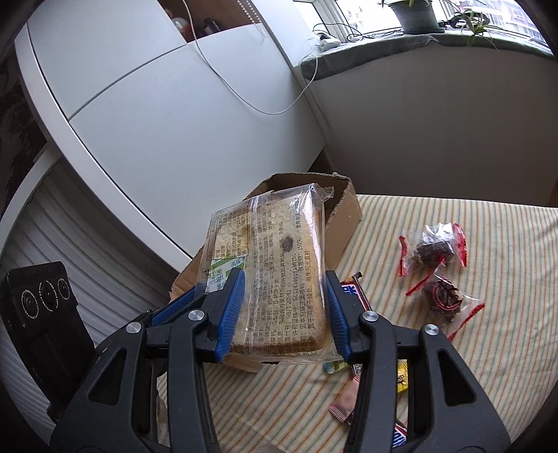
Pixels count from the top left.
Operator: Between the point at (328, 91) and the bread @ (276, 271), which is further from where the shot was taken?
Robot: The point at (328, 91) is the more distant one.
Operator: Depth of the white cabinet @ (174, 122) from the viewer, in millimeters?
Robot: The camera is 360 millimeters from the white cabinet @ (174, 122).
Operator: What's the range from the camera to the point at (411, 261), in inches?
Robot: Estimated at 7.8 inches.
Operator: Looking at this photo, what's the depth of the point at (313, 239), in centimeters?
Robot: 12.4 centimeters.
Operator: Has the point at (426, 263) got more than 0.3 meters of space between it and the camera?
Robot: No
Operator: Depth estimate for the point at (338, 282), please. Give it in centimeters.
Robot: 10.6 centimeters or so.
